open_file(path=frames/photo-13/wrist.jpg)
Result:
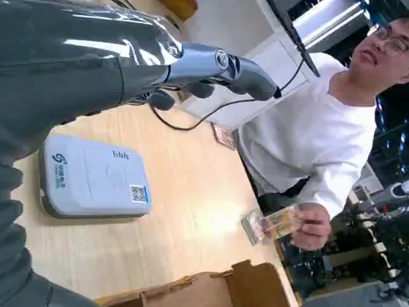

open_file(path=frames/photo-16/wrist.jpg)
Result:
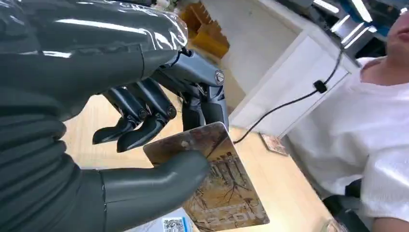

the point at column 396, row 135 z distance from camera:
0.511 metres
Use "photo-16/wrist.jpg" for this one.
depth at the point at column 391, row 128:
0.520 metres
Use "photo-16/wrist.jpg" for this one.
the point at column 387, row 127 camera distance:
0.527 metres
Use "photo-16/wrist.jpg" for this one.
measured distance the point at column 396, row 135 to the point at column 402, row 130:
0.016 metres
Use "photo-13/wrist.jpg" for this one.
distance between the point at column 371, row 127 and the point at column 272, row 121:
0.265 metres
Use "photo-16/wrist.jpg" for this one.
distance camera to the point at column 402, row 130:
0.505 metres
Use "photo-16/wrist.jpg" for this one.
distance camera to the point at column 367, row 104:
0.569 metres
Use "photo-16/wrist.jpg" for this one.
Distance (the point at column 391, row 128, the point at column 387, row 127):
0.010 metres
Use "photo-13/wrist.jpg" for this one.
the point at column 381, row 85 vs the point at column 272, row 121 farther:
the point at column 272, row 121
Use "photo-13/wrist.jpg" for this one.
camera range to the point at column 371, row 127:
0.749 metres
